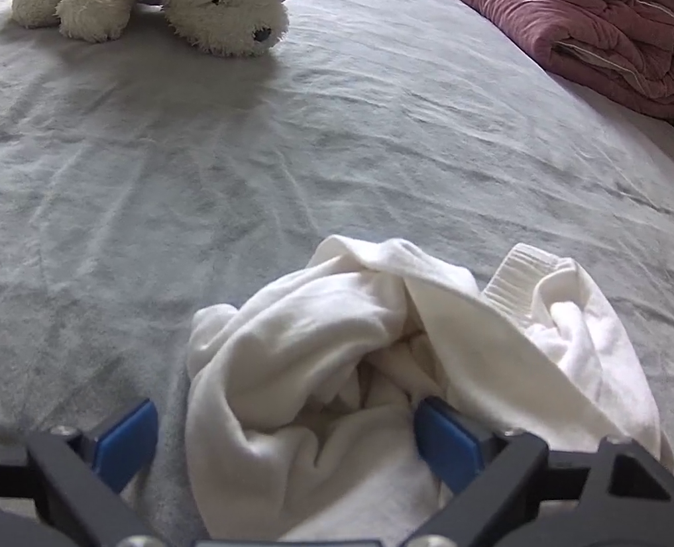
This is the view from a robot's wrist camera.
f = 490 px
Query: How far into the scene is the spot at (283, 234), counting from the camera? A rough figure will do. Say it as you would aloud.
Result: twenty centimetres
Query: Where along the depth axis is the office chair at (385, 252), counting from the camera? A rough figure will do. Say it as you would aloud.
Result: not in frame
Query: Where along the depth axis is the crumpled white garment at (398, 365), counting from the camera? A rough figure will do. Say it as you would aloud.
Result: thirteen centimetres
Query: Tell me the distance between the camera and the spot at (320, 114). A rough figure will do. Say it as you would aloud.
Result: thirty centimetres
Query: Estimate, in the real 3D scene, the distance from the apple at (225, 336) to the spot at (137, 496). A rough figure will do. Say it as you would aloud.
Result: not in this picture
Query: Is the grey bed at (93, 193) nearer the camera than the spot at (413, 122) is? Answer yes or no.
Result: yes
